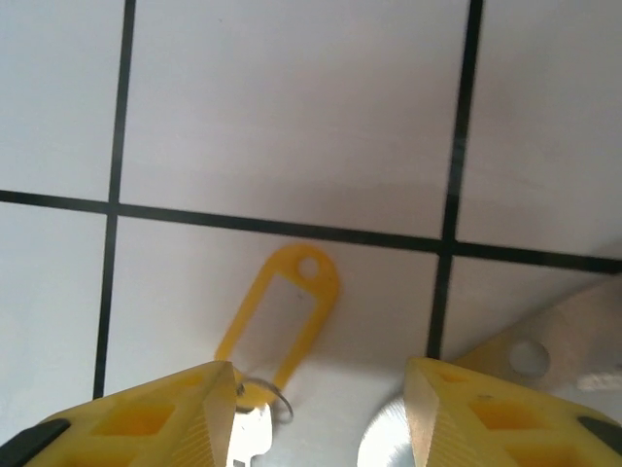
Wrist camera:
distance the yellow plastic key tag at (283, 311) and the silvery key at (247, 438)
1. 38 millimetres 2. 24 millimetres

1.

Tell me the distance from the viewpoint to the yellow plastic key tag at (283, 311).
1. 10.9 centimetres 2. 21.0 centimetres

1.

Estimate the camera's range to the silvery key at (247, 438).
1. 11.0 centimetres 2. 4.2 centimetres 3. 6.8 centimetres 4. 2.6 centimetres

1.

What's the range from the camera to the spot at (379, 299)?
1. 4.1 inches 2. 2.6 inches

1.

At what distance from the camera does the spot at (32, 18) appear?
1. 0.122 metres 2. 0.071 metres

1.

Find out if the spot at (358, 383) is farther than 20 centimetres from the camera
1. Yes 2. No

2.

